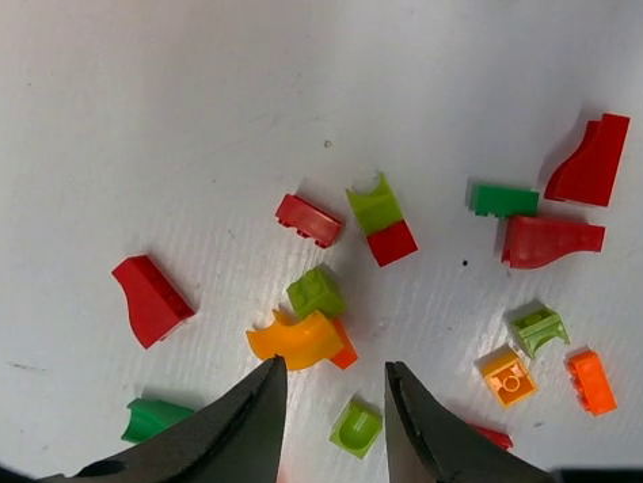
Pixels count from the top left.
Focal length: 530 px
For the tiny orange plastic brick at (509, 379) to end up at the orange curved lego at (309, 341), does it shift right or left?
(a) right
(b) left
b
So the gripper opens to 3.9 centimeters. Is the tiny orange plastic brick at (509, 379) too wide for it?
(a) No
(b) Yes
a
